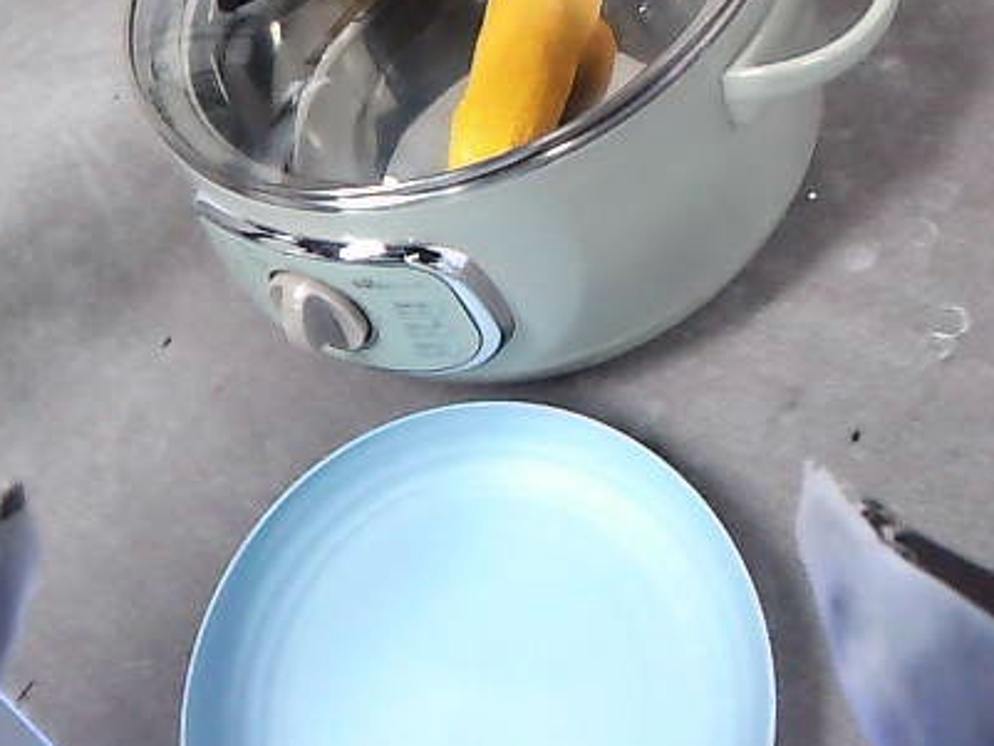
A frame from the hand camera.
Prompt: If the gripper moved sideways into the lid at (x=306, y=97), which side of the gripper, left or right, would lead into the contact, as the camera sees it?
A: left
B: right
Response: A: left

Prompt: From the camera's point of view, which way should the gripper move to reach the lid, left or right?
A: left
B: right
Response: A: left

